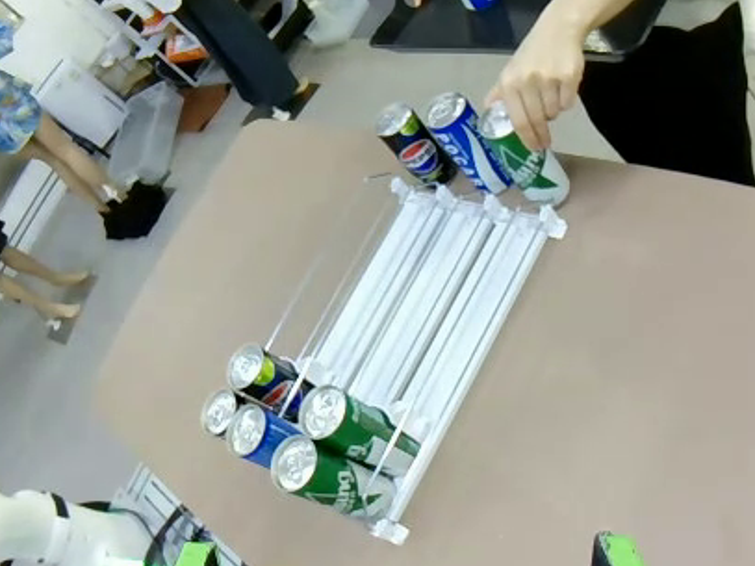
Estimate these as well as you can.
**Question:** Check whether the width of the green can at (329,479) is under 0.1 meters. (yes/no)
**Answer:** Yes.

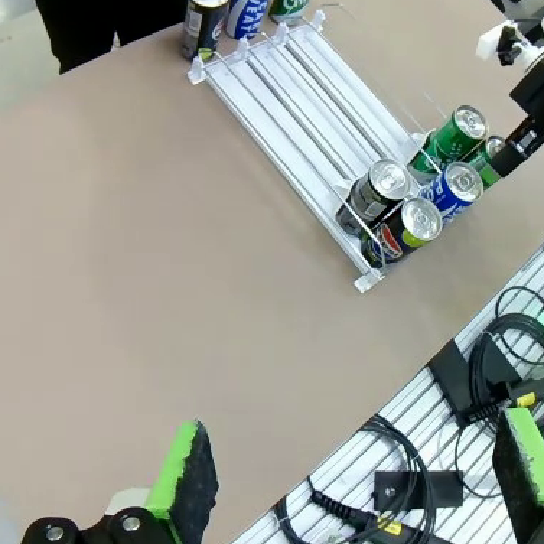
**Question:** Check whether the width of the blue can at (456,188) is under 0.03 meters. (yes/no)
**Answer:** No.

